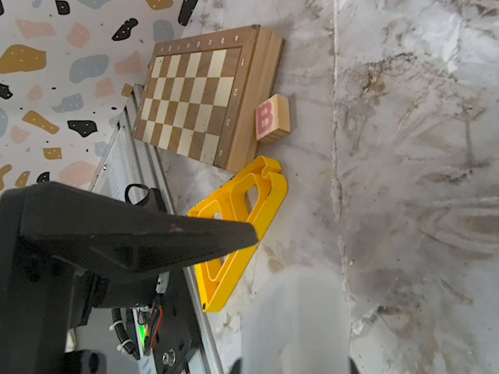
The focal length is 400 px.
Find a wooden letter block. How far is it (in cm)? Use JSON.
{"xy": [273, 117], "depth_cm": 32.6}
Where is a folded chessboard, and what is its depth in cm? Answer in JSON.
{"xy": [200, 95], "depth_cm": 39.7}
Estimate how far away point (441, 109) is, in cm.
23.3
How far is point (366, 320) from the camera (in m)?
0.240
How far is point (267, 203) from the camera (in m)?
0.313
